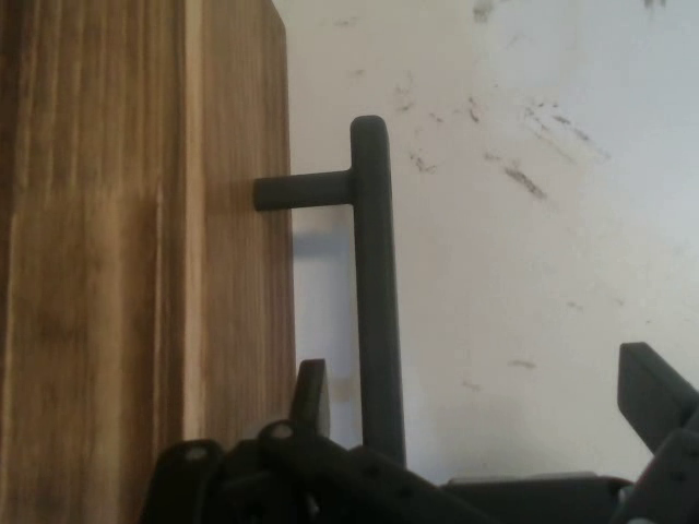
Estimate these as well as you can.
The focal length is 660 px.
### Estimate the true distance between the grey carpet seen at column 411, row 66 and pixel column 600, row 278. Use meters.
not in this picture

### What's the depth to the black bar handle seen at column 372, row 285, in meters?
0.241

